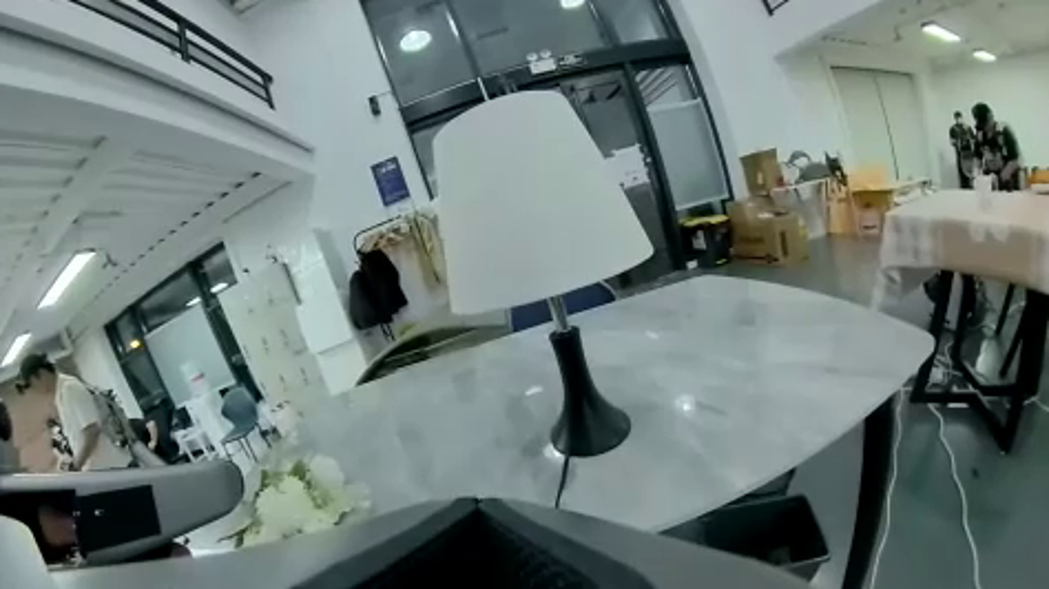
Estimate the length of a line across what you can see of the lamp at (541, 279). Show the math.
True span ~ 15.8 cm
Edge pixels: (476, 314), (640, 227)
Span in the image = sqrt((640 - 476)**2 + (314 - 227)**2) = 186 px
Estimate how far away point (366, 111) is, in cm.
296.4
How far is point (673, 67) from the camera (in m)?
3.01
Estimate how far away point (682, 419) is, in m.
0.34
